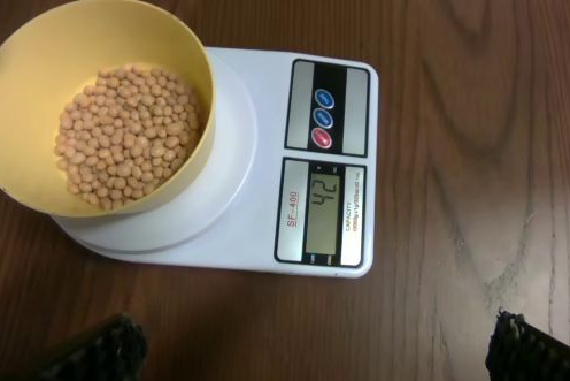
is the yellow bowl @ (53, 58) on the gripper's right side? Nope
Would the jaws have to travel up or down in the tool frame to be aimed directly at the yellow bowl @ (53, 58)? up
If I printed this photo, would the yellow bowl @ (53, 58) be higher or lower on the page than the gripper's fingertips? Higher
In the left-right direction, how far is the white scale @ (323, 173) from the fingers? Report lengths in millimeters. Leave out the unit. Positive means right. 3
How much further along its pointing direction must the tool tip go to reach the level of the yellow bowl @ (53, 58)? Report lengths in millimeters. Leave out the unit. 153
